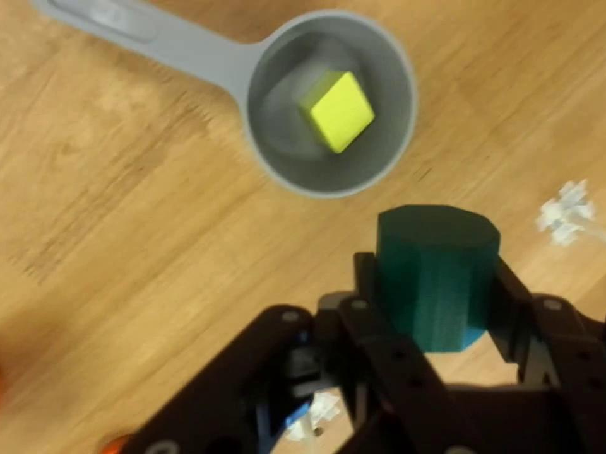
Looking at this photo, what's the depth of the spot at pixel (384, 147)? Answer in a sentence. Along the camera's viewing axis, the spot at pixel (384, 147) is 9.6 in out.
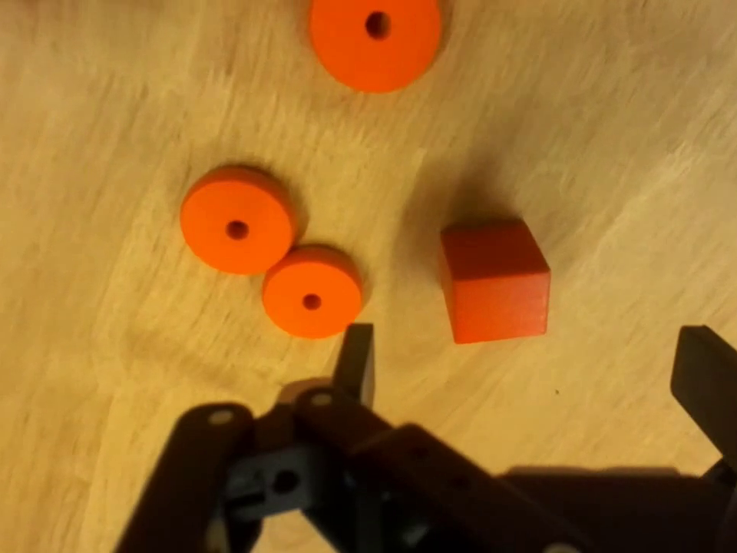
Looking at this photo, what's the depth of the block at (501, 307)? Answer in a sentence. Along the camera's viewing axis, the block at (501, 307) is 7.1 in out.
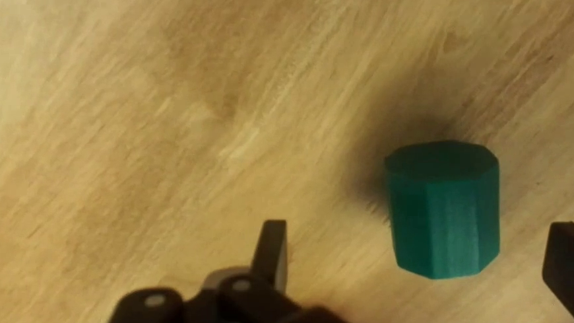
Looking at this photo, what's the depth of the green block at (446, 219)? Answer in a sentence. Along the camera's viewing axis, the green block at (446, 219) is 6.1 in out.
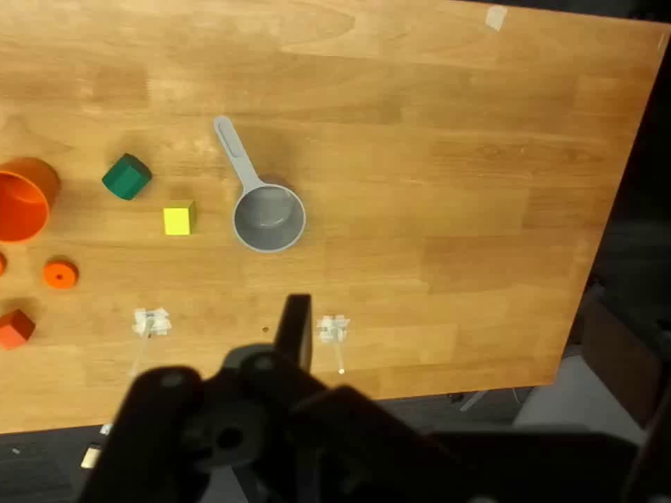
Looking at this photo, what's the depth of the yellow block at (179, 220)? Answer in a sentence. Along the camera's viewing axis, the yellow block at (179, 220) is 24.1 in out.
